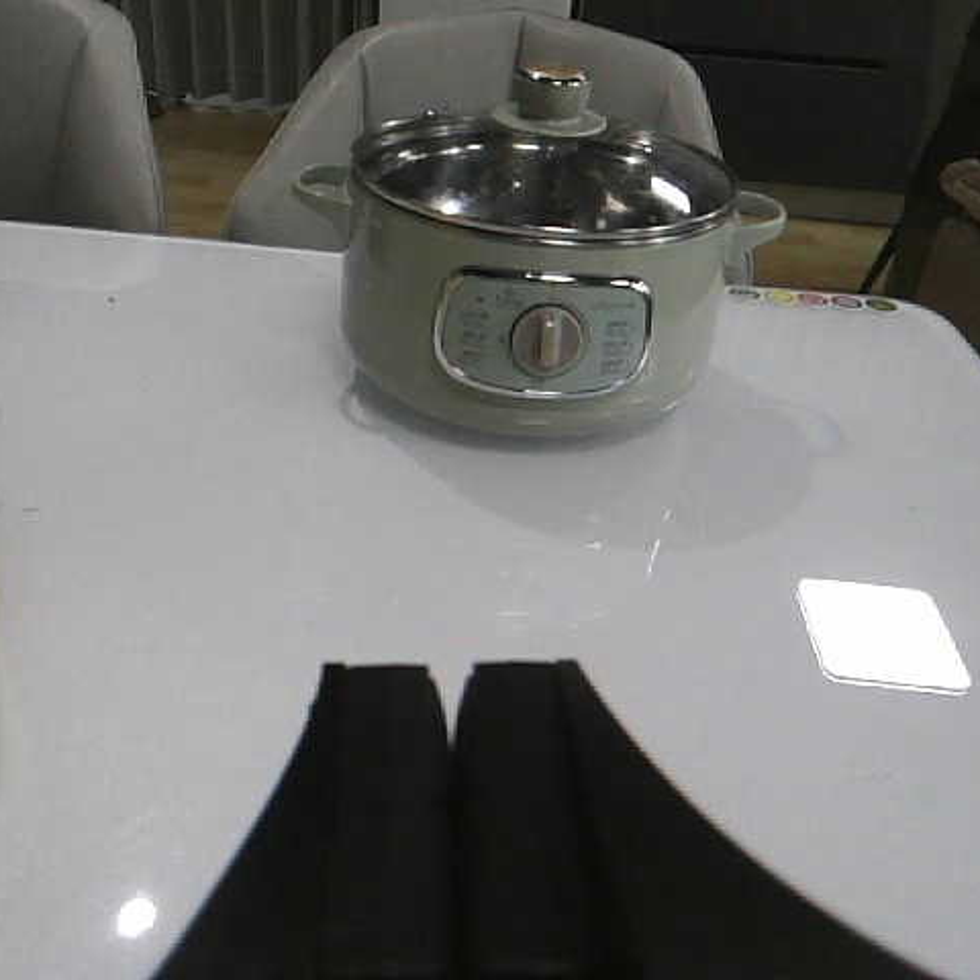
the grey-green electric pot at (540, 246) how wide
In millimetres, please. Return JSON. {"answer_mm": 248}
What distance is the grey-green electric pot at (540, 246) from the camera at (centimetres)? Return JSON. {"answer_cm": 52.6}
